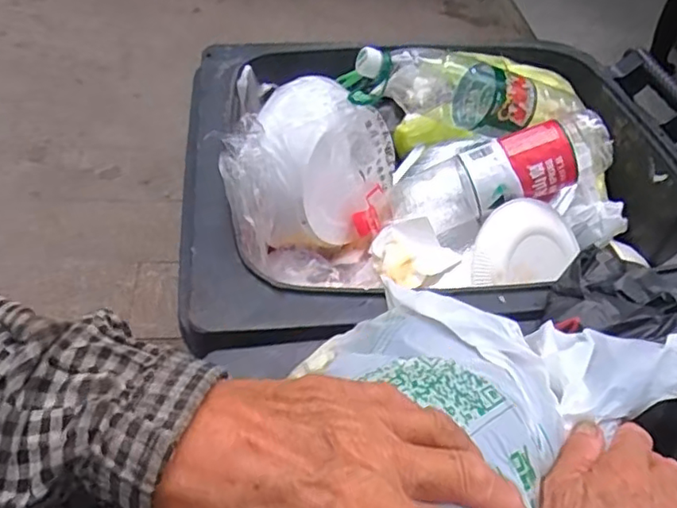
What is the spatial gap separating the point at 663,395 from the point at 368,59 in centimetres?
46.7

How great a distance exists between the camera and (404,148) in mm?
886

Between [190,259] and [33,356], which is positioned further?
[190,259]

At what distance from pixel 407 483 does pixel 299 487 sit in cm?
4.8

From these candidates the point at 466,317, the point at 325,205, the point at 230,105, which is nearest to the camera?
the point at 466,317

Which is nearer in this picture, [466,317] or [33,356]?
[33,356]

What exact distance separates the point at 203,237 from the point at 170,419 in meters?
0.417

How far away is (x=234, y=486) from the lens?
8.92 inches

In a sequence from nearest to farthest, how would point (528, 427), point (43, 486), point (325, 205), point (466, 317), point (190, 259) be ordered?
point (43, 486) → point (528, 427) → point (466, 317) → point (190, 259) → point (325, 205)

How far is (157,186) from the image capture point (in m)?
2.023

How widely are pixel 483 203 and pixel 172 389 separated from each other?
55.0 centimetres

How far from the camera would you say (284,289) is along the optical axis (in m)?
0.587

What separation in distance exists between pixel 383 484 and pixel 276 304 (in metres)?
0.348

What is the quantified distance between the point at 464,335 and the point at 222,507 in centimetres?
23.6

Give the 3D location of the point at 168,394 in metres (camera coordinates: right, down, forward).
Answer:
(-0.067, 0.055, 0.236)

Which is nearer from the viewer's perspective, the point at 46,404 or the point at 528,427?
the point at 46,404

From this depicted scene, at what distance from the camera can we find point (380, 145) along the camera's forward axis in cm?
76.4

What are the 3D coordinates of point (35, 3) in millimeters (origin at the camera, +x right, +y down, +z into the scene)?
(-1224, -1013, 2428)

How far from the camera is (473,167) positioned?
71.5cm

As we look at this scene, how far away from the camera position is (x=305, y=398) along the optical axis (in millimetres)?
264

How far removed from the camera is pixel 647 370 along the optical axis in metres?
0.418

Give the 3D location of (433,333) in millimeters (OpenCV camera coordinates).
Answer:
(67, 56, 422)

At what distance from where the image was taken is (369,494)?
23.0 cm
